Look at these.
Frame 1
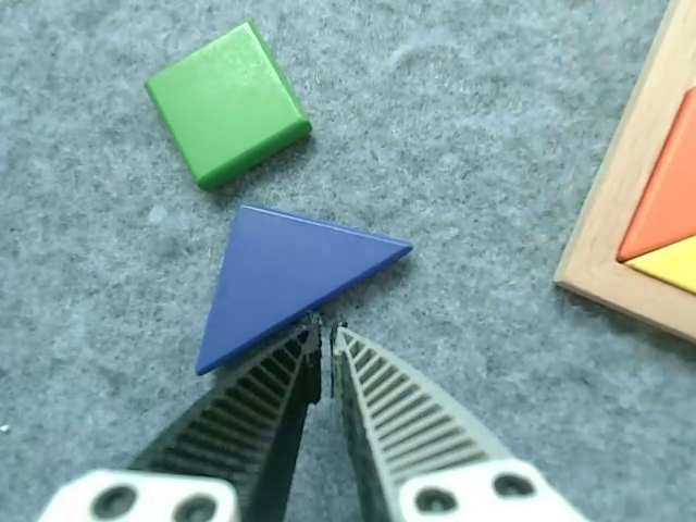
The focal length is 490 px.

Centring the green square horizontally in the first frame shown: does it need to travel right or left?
right
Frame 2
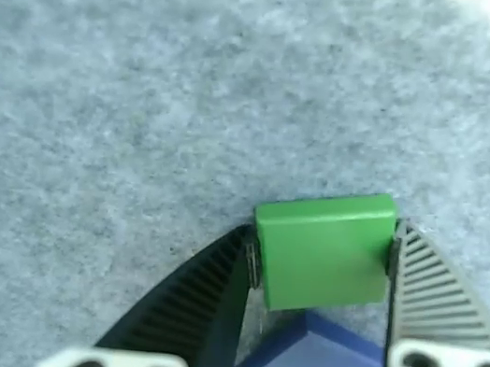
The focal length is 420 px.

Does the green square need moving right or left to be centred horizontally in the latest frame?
left
